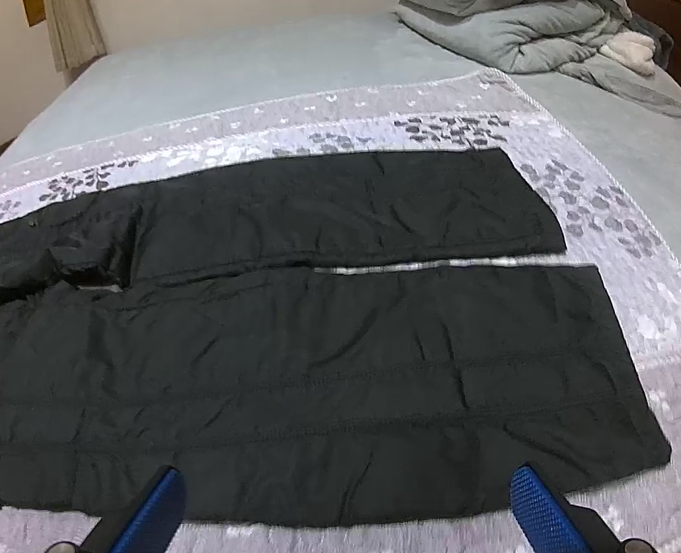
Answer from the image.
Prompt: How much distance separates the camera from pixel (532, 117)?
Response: 0.594 m

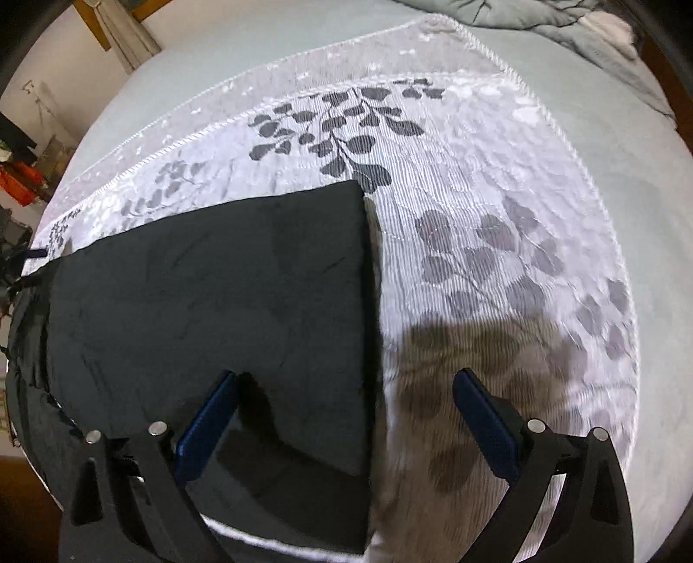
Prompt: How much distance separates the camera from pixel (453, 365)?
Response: 0.112 m

